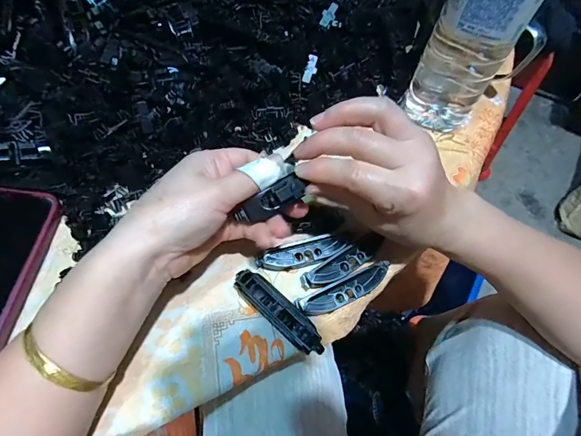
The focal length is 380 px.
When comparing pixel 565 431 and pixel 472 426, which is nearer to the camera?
pixel 565 431

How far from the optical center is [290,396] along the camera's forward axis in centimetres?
31.5

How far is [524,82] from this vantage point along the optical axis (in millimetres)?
983

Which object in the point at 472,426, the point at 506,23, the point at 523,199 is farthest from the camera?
the point at 523,199

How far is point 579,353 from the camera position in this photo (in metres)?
0.28

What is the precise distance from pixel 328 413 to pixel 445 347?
0.14 metres

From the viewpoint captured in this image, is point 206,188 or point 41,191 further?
point 41,191

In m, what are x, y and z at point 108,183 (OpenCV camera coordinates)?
(-0.152, -0.028, 0.316)

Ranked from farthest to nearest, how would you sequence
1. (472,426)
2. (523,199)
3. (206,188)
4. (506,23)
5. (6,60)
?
(523,199)
(472,426)
(6,60)
(506,23)
(206,188)

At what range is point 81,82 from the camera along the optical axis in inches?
12.14

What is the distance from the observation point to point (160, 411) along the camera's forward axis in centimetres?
25.8

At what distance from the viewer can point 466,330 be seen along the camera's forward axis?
1.217ft

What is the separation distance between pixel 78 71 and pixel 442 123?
0.33 meters

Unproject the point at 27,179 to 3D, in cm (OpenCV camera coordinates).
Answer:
(-21.9, -3.2, 31.5)

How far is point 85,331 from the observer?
0.21 metres

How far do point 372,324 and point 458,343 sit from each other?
684 millimetres

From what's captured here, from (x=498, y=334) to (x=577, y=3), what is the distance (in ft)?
2.66

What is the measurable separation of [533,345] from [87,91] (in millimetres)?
427

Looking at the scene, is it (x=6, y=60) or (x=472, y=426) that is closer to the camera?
(x=6, y=60)

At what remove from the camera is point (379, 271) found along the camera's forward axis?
291 millimetres

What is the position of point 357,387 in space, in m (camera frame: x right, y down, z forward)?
(0.174, 0.439, 0.983)

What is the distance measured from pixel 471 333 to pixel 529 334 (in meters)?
0.05

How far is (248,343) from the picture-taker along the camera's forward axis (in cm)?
27.6
